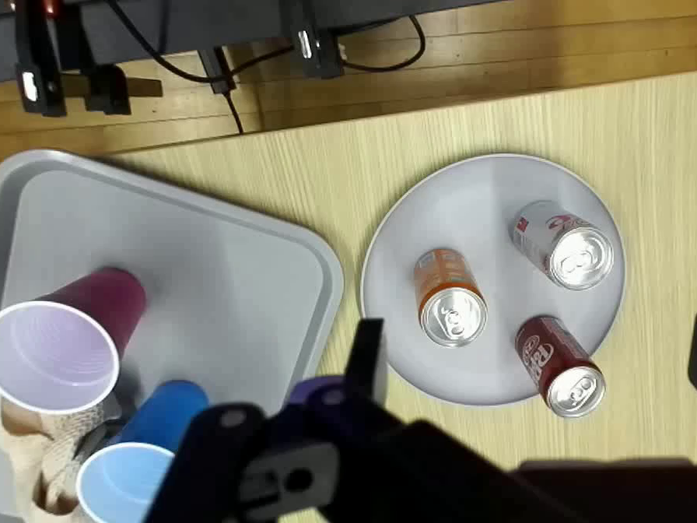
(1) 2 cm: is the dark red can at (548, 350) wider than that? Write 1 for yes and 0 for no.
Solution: 1
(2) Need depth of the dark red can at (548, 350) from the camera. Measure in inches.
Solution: approximately 20.6 in
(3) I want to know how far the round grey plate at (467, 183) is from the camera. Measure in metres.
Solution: approximately 0.529 m
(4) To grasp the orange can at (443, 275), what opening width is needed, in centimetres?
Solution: approximately 5.2 cm
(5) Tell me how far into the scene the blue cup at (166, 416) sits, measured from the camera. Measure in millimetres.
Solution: approximately 494 mm
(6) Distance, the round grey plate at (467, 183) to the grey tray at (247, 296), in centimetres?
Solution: approximately 23.4 cm
